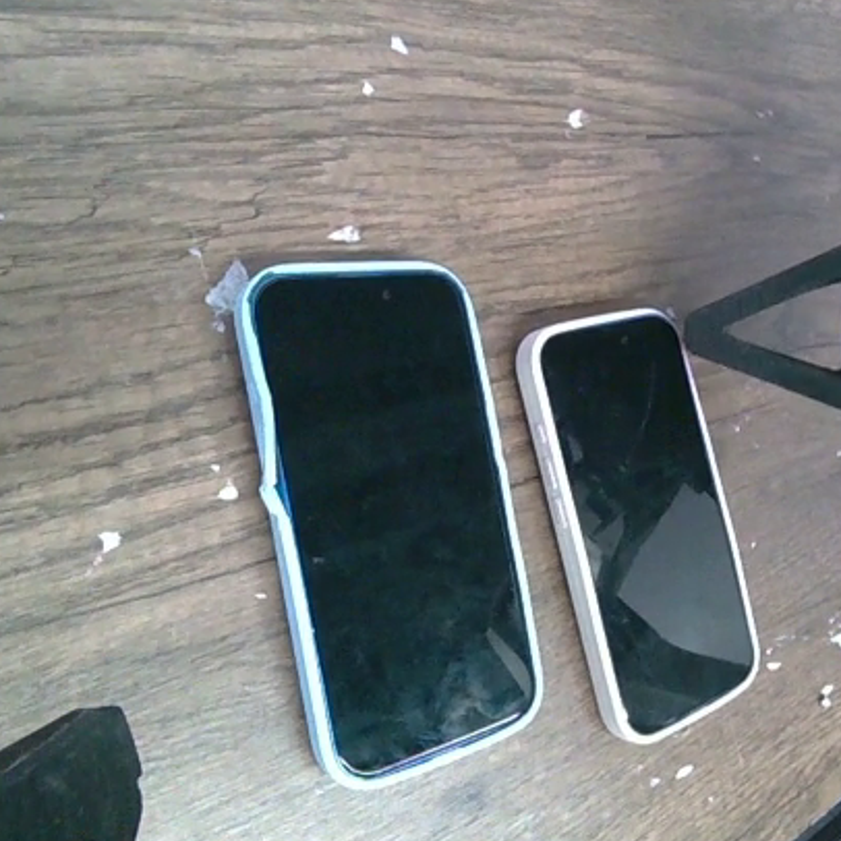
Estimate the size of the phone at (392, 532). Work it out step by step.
Physical size ≈ 15.1 cm
Edges: (342, 264), (436, 765)
Size in pixels = √((436 − 342)² + (765 − 264)²) = 510 px
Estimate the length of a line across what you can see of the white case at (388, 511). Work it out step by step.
Physical size ≈ 15.2 cm
Edges: (342, 263), (436, 766)
Size in pixels = √((436 − 342)² + (766 − 263)²) = 512 px
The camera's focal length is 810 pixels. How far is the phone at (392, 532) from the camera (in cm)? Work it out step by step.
Distance = focal length × physical size ÷ size in pixels = 810 × 15.1 ÷ 510 = 24.0 cm
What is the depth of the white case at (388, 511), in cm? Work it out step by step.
Distance = focal length × physical size ÷ size in pixels = 810 × 15.2 ÷ 512 = 24.0 cm
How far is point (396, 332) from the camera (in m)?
0.250
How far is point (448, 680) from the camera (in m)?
0.245
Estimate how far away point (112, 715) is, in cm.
9.1
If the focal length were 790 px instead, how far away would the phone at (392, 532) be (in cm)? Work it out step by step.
Distance = focal length × physical size ÷ size in pixels = 790 × 15.1 ÷ 510 = 23.4 cm
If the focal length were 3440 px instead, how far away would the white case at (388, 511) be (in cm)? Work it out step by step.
Distance = focal length × physical size ÷ size in pixels = 3440 × 15.2 ÷ 512 = 102.1 cm
